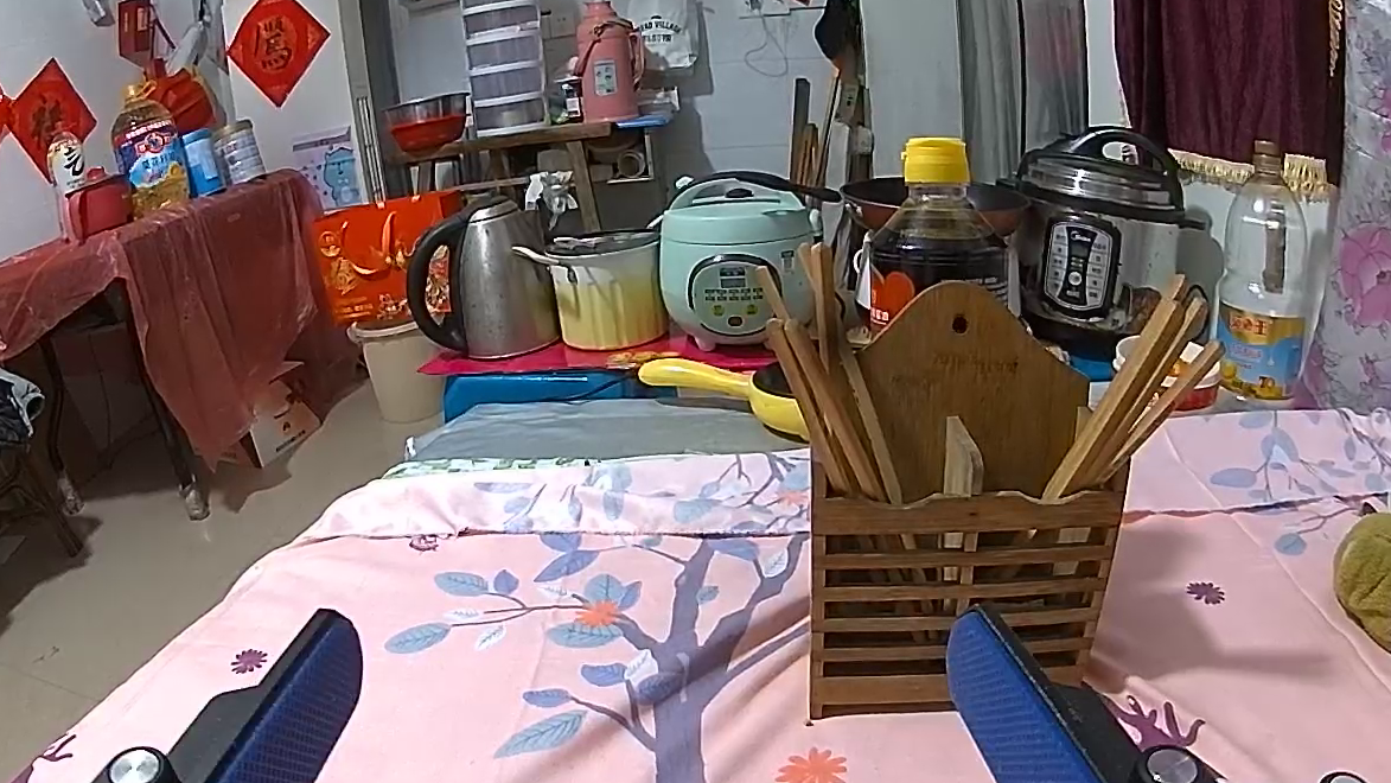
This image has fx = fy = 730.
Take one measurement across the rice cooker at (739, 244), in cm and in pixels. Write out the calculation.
True span ≈ 22.8 cm
Edges: (739, 173), (739, 343)
Span in the image = 343 - 173 = 170 px
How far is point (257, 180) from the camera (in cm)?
174.1
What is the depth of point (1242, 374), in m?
0.58
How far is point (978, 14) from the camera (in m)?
1.86
